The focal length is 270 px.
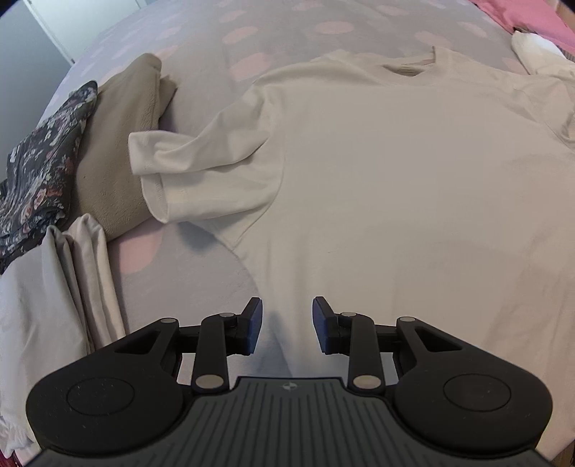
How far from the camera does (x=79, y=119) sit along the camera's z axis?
242 millimetres

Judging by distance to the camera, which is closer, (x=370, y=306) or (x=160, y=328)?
(x=160, y=328)

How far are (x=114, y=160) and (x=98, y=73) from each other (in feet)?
1.910

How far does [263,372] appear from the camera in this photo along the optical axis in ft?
0.644

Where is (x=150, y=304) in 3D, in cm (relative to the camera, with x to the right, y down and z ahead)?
(-13.4, 6.1, 23.1)

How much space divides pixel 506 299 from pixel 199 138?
0.309 m

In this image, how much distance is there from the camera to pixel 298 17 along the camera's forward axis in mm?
397

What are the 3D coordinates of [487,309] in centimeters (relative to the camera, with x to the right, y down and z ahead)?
(17.3, 5.9, 17.8)

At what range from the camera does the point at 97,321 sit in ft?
0.651

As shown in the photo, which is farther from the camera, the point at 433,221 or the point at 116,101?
the point at 116,101

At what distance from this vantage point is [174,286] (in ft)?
0.764

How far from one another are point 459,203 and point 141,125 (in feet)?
1.077

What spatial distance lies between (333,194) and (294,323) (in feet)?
0.388

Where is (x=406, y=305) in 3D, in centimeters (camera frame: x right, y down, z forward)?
(9.6, 5.2, 19.5)

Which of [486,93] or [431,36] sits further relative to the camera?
[431,36]

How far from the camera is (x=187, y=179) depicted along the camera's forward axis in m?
0.225

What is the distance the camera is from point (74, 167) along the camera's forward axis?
0.227m

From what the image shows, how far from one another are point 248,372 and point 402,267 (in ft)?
0.502

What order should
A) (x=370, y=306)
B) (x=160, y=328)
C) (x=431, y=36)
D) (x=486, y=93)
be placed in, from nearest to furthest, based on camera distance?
(x=160, y=328), (x=370, y=306), (x=486, y=93), (x=431, y=36)

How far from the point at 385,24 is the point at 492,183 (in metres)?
0.379

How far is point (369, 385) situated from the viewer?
6.1 centimetres

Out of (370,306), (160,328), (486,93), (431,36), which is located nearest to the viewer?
(160,328)

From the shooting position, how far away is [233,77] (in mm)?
335
